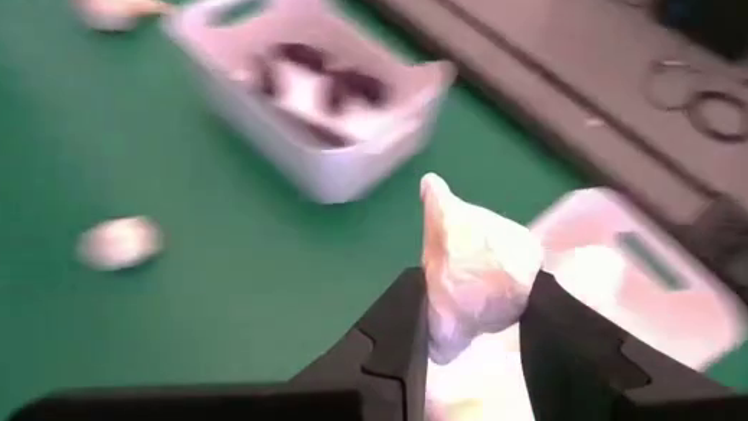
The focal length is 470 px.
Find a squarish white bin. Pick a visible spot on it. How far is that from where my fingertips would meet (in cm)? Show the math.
Where the fingertips would meet: at (482, 289), depth ≈ 10.9 cm
Squarish white bin: at (336, 173), depth ≈ 34.9 cm
Ahead = object depth - fingertip depth = 34.9 - 10.9 = 24.0 cm
Right of the fingertips ≈ -8.6 cm
Down from the fingertips ≈ -4.6 cm
Total distance = sqrt(ahead^2 + right^2 + down^2) = sqrt(24.0^2 + (-8.6)^2 + (-4.6)^2) = 25.9 cm
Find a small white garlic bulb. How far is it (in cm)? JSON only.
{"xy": [111, 6], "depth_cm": 44.0}
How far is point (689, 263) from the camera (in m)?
0.319
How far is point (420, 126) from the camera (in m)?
0.385
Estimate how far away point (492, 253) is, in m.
0.107
